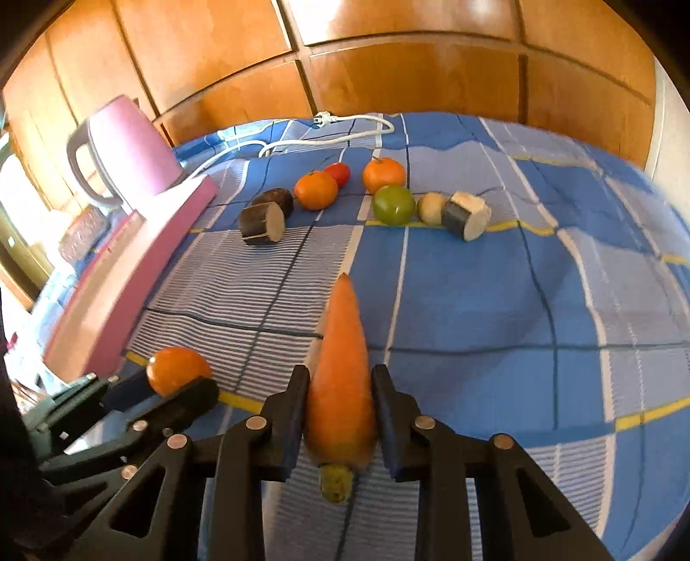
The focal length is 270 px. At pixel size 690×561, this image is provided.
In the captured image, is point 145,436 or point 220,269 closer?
point 145,436

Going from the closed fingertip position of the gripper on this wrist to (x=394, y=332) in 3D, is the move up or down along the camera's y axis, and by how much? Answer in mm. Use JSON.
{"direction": "up", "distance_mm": 20}

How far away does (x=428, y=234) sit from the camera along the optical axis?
184mm

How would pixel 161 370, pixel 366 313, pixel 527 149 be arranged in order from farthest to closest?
pixel 527 149 > pixel 366 313 > pixel 161 370

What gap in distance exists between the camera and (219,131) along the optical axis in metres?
0.43

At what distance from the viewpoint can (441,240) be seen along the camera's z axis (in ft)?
0.58

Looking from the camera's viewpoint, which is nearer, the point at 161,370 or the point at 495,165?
the point at 161,370

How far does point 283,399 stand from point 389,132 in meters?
0.36

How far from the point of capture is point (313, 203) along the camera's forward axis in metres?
0.22

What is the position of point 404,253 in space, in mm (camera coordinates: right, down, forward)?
(45, -32, 177)

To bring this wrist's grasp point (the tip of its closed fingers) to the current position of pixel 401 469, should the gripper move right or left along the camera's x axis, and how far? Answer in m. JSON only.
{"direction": "right", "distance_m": 0.017}

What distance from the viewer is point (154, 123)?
1.404 ft

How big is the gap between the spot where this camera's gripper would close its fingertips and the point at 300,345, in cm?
3.1

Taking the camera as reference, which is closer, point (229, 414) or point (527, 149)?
point (229, 414)

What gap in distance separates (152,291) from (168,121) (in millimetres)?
523

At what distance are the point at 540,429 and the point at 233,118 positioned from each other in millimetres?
639

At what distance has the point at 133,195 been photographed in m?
0.34

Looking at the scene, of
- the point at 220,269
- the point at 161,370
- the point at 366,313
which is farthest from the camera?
the point at 220,269

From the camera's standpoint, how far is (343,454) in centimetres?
8.4

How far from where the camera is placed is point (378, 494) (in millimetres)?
91

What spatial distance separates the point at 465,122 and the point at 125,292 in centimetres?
47.9

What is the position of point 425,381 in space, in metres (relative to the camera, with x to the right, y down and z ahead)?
(0.042, 0.039, 0.119)

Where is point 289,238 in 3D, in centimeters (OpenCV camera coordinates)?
(-4.1, -5.2, 21.5)

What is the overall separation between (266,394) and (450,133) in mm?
364

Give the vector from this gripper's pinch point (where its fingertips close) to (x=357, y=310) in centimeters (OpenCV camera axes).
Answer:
(0.9, -3.1, 1.3)

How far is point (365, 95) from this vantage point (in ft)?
1.20

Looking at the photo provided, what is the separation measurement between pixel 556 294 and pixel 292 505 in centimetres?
18.6
